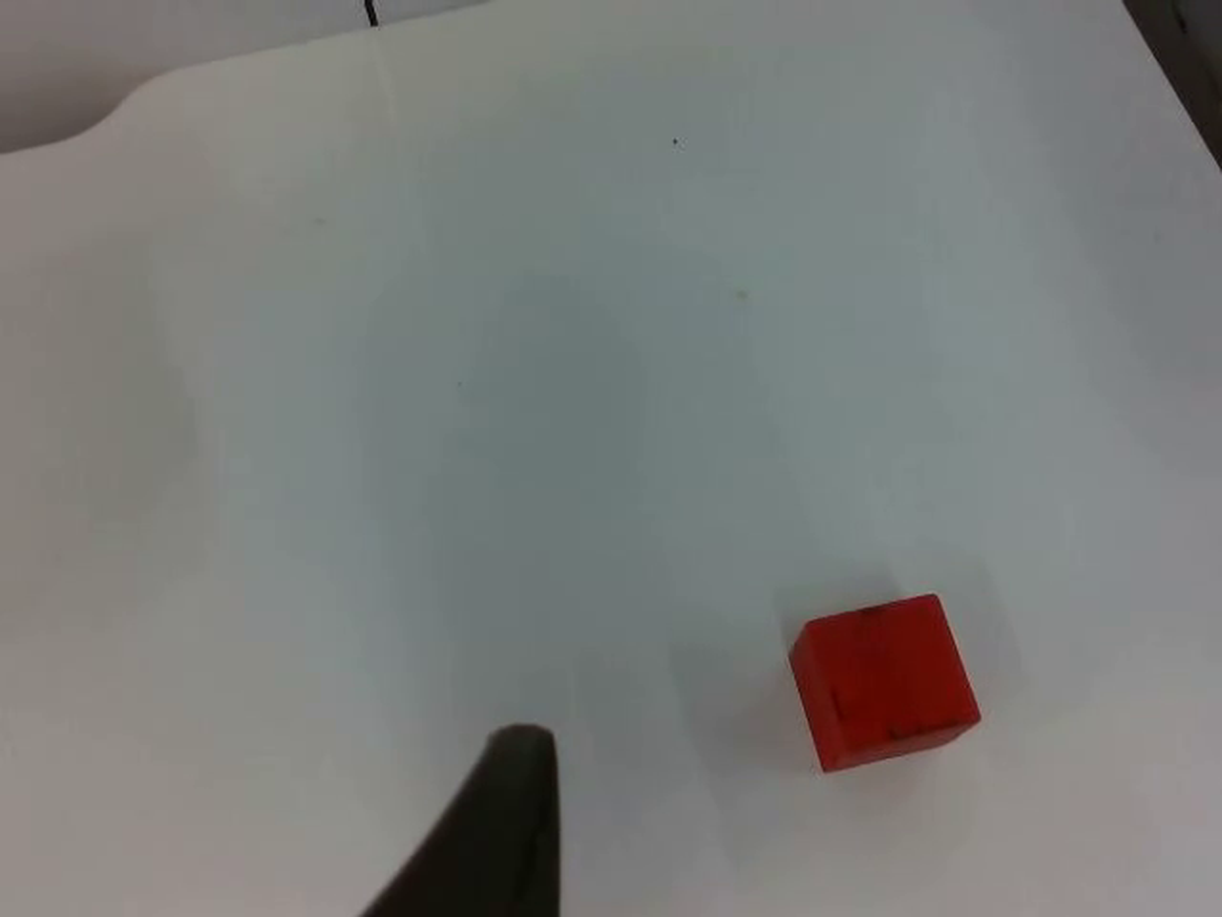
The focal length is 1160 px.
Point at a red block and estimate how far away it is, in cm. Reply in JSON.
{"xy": [883, 681], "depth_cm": 41.4}
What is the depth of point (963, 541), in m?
0.487
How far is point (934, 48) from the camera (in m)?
0.592
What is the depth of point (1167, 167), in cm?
56.1
